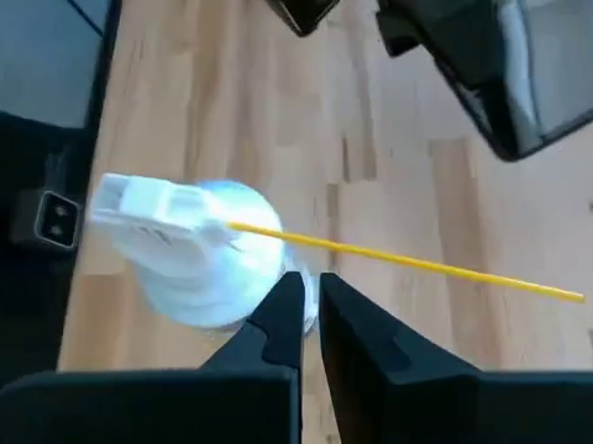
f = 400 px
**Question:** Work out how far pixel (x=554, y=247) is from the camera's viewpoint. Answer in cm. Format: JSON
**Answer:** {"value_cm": 30.0}

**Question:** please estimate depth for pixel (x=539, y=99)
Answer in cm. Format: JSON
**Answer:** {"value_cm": 18.3}

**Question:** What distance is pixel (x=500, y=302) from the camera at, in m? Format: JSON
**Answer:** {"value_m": 0.292}

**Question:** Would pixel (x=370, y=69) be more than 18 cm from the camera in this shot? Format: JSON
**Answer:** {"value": true}

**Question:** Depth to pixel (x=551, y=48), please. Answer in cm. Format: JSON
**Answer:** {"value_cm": 17.8}

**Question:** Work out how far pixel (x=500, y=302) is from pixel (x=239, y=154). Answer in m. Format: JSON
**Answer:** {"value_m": 0.246}

